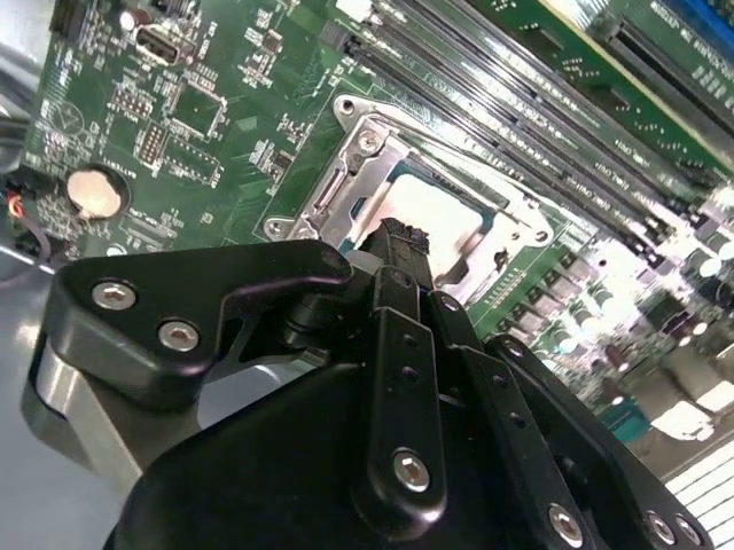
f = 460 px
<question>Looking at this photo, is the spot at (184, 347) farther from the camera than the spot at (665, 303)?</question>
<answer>Nope.</answer>
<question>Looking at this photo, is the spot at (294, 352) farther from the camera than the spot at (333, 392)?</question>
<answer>Yep.</answer>
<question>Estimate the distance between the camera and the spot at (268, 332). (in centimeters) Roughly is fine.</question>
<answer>11 centimetres.</answer>
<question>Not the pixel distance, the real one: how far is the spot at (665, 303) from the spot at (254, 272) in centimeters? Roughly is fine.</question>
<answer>19 centimetres.</answer>
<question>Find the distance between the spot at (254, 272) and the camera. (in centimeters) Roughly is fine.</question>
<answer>9 centimetres.</answer>
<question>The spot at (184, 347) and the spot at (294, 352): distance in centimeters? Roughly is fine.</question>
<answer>4 centimetres.</answer>
